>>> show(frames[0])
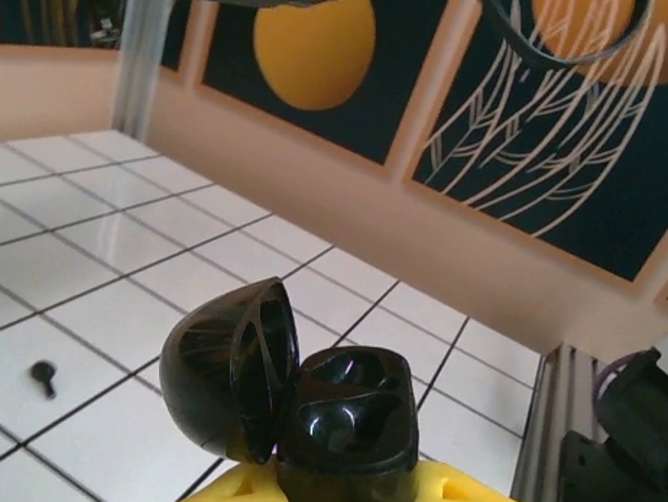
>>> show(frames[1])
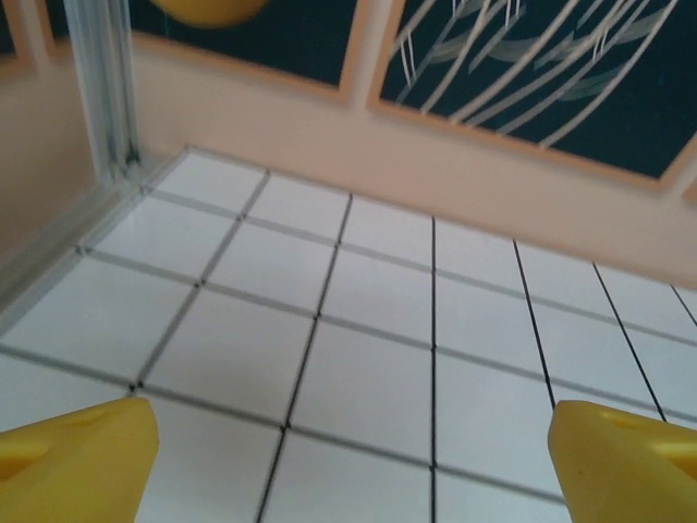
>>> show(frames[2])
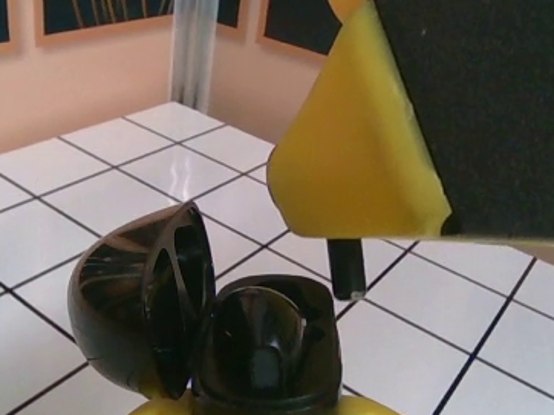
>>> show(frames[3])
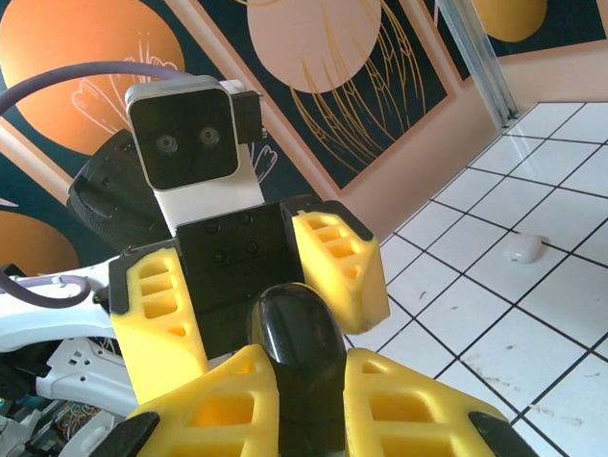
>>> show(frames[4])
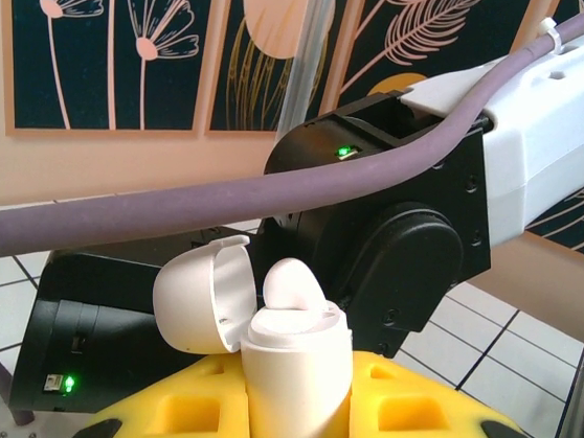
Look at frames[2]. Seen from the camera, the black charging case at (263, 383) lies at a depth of 7.7 cm.
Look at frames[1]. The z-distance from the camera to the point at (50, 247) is 35.6 cm.
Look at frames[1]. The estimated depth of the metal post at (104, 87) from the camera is 44.3 cm.
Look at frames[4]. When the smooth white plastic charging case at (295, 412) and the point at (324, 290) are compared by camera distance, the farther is the point at (324, 290).
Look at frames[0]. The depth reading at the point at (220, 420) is 7.6 cm.
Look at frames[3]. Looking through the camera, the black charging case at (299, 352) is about 8.4 cm away.
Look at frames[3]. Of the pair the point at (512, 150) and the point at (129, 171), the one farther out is the point at (512, 150).
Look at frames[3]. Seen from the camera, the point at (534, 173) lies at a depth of 63.4 cm.
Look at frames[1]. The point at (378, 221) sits 47.8 cm from the camera.
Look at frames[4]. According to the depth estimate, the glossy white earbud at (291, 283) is 8.6 cm from the camera.
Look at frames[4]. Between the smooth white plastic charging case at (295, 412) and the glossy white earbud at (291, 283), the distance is 2.6 cm.
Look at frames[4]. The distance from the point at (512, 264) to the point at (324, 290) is 72.7 cm.
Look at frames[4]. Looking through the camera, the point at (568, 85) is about 14.4 cm away.
